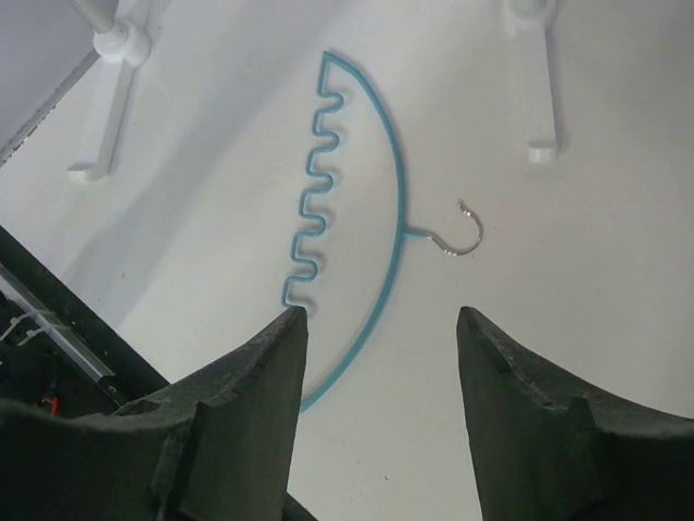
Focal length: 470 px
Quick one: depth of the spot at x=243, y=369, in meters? ~0.095 m.
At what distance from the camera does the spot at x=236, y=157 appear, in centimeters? ~54.3 cm.
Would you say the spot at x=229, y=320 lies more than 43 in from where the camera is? No.
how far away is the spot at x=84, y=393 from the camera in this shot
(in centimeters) ~50.2 cm.
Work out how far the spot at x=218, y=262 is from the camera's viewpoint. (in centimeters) ~51.7 cm.
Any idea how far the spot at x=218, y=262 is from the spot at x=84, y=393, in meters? ~0.189 m.
